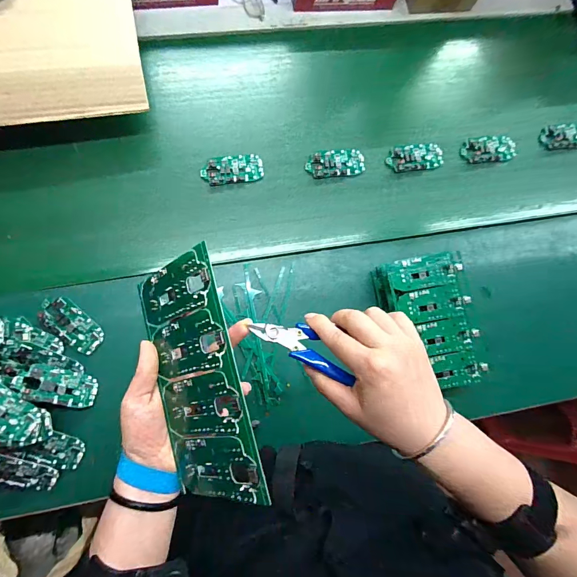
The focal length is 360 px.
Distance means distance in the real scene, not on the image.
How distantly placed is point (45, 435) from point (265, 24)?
72.5 cm

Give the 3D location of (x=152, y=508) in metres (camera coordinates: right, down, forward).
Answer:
(-0.120, 0.193, 0.304)

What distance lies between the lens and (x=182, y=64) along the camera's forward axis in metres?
0.60

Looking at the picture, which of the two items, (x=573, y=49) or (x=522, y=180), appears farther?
(x=573, y=49)

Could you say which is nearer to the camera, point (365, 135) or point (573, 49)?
point (365, 135)

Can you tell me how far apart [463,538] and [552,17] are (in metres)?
0.90

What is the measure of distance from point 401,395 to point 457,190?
48.9 centimetres

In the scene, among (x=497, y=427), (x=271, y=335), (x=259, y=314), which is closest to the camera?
(x=271, y=335)

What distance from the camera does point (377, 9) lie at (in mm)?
656

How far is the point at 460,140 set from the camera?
2.164 ft

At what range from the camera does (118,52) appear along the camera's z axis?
49.7 cm

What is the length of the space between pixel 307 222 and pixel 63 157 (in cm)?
40.2

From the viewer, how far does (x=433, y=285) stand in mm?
544

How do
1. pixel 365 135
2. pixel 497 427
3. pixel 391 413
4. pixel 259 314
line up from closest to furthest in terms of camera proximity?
pixel 391 413 < pixel 259 314 < pixel 365 135 < pixel 497 427

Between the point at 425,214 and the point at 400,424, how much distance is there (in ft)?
1.47

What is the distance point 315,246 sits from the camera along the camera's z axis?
588mm

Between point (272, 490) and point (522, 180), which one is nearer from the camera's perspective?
point (272, 490)

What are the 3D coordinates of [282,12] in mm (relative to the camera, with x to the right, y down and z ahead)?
(-15, -481, 640)

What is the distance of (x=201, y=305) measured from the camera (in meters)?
0.28

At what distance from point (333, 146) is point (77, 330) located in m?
0.50

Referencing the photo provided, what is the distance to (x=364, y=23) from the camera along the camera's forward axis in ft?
2.20

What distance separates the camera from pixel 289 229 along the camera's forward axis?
588 millimetres

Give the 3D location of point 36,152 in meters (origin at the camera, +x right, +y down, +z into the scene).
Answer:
(-0.392, -0.210, 0.529)
